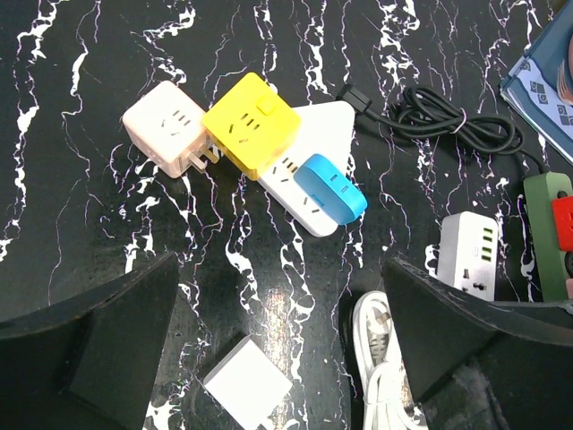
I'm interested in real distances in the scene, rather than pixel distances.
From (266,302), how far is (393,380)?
13.6 centimetres

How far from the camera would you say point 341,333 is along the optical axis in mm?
351

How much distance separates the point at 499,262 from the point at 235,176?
323 mm

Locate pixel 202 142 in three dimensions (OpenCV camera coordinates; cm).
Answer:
(-7.7, -6.9, 31.8)

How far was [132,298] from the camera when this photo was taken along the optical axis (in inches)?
4.07

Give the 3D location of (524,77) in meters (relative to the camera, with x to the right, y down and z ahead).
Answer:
(0.319, -0.190, 0.466)

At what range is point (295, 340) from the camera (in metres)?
0.339

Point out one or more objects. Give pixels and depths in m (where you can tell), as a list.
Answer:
- blue adapter (331, 186): 0.282 m
- coiled black cable (448, 121)
- white triangular strip (318, 143): 0.339 m
- yellow adapter (251, 121): 0.276 m
- pink adapter (163, 125): 0.294 m
- small white cube adapter (246, 387): 0.292 m

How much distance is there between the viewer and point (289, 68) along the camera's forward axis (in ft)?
1.308

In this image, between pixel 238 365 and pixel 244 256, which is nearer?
pixel 238 365

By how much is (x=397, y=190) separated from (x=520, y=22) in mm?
346

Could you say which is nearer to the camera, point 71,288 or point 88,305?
point 88,305

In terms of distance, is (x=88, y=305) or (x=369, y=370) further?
(x=369, y=370)

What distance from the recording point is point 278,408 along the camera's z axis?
324mm

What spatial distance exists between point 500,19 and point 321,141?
0.375 metres

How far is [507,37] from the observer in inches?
19.27

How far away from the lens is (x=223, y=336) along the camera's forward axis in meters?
0.325

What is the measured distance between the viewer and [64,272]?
0.306 meters
